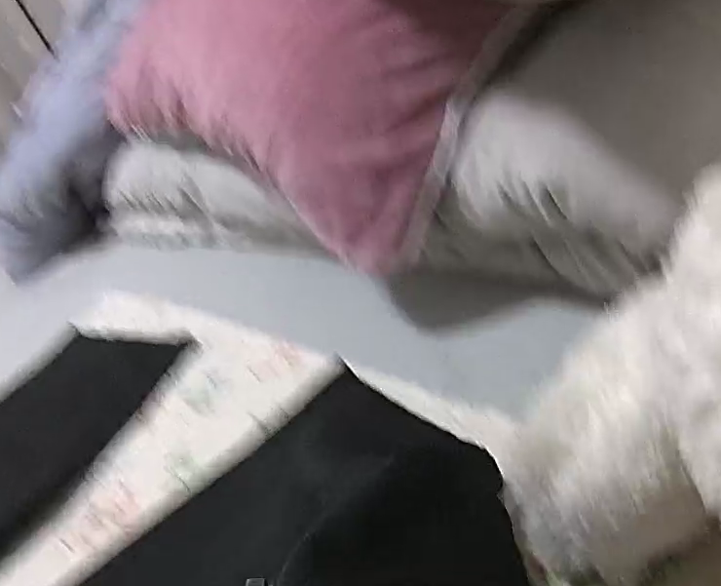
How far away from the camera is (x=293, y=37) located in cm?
35.4

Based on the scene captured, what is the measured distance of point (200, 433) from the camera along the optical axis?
0.366m

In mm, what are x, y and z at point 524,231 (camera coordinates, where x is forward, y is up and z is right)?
(323, 29, 73)

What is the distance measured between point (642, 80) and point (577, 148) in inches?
1.52

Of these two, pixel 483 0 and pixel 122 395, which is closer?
pixel 483 0

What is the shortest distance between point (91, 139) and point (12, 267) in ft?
0.874

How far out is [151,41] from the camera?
524mm

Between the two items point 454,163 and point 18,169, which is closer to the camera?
point 454,163

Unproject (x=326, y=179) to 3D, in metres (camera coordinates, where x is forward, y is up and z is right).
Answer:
(0.353, 0.055, -0.016)

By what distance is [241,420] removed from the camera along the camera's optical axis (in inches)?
14.12

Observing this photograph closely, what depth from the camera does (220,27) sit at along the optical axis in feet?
1.319

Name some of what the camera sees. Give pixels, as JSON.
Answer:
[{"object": "black pants", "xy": [378, 515]}]

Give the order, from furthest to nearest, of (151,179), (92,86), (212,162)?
1. (92,86)
2. (151,179)
3. (212,162)

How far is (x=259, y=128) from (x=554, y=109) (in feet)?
0.524

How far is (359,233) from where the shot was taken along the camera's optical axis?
35.5 centimetres

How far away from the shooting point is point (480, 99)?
0.314 m

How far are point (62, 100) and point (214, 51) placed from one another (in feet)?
1.938

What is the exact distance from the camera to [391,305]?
391mm
